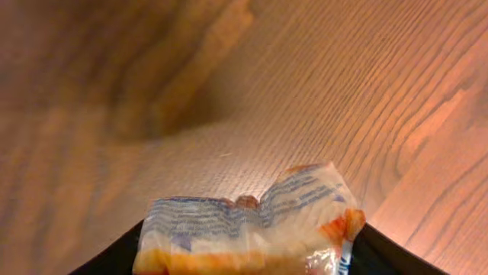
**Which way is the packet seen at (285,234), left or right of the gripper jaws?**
Right!

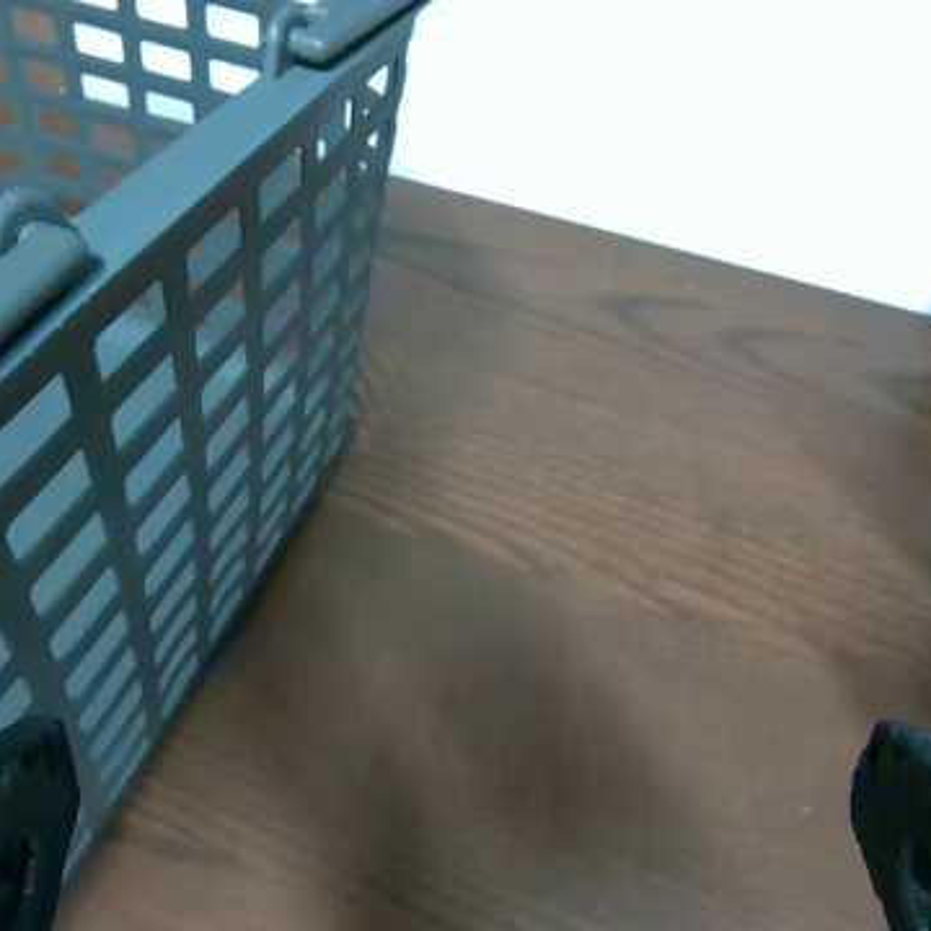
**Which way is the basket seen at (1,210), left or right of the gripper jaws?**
Left!

